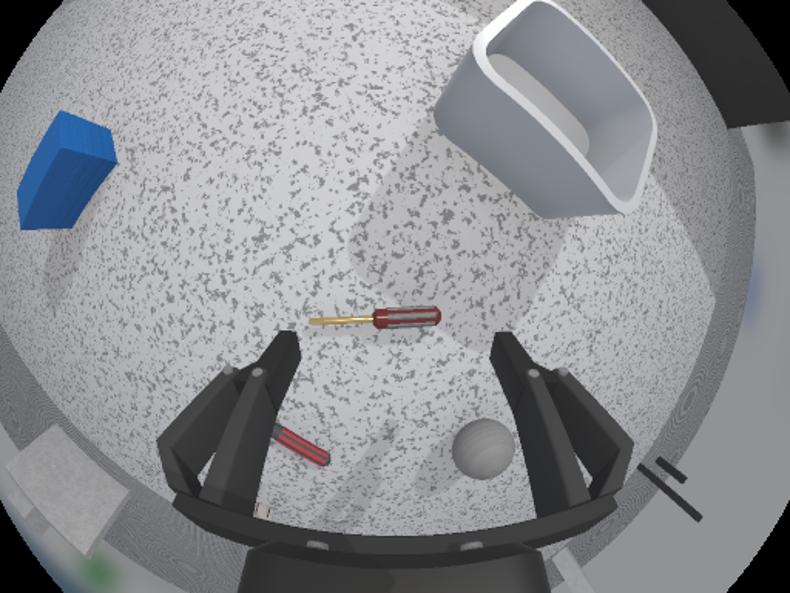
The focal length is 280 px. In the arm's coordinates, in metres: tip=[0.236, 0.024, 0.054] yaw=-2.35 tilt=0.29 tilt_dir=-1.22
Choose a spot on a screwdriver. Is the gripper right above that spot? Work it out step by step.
Screwdriver: pixel (391, 317)
Going straight down, the gripper lands at: (387, 323)
Error right in the picture: about 0.003 m
Error up in the picture: about 0.004 m
Picture right, in the arm's axes = (cos(yaw), sin(yaw)) = (cos(-2.35), sin(-2.35)) = (-0.703, -0.711)
Picture up, in the arm's axes = (-sin(yaw), cos(yaw)) = (0.711, -0.703)
Move = error right * picture right + error up * picture up = 0.003 * (-0.703, -0.711) + 0.004 * (0.711, -0.703) = (0.001, -0.005) m
Target = tip + move = (0.236, 0.024) + (0.001, -0.005) = (0.237, 0.019) m
Length of the move = sqrt(0.001^2 + (-0.005)^2) = 0.005 m
Lined up (within 0.02 m)? 0.005 < 0.02, so yes
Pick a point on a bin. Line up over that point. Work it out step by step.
Bin: pixel (567, 99)
Going straight down, the gripper lands at: (387, 323)
Error right in the picture: about 0.159 m
Error up in the picture: about 0.191 m
Picture right, in the arm's axes = (cos(yaw), sin(yaw)) = (cos(-2.35), sin(-2.35)) = (-0.703, -0.711)
Picture up, in the arm's axes = (-sin(yaw), cos(yaw)) = (0.711, -0.703)
Move = error right * picture right + error up * picture up = 0.159 * (-0.703, -0.711) + 0.191 * (0.711, -0.703) = (0.024, -0.247) m
Target = tip + move = (0.236, 0.024) + (0.024, -0.247) = (0.260, -0.223) m
Length of the move = sqrt(0.024^2 + (-0.247)^2) = 0.248 m
Lined up before moving (within 0.02 m)? 0.248 >= 0.02, so no
